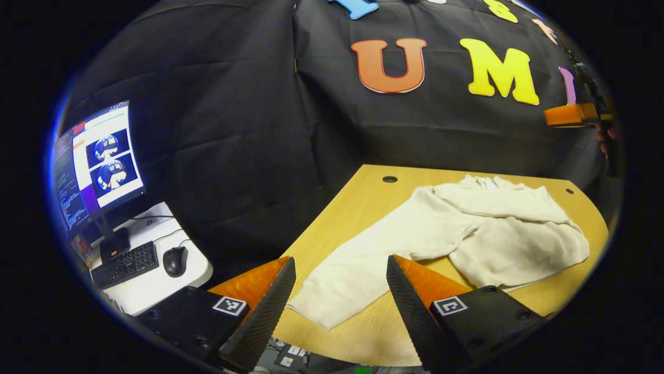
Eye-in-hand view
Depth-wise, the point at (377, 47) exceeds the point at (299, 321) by 0.353 meters.
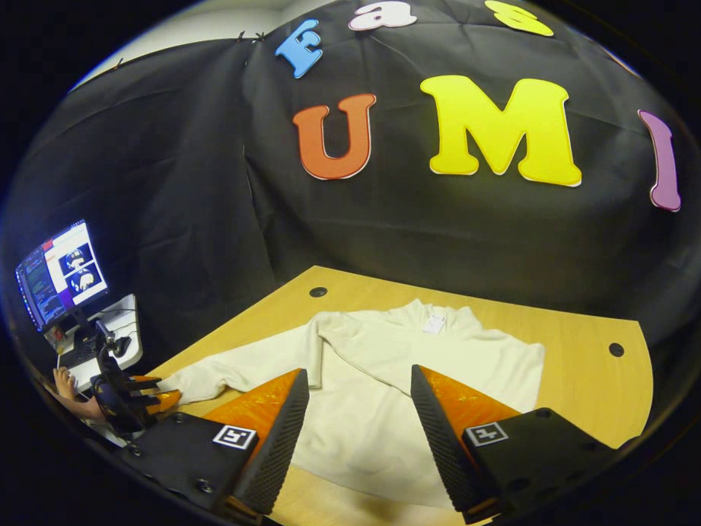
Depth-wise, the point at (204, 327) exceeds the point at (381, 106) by 0.523 meters.
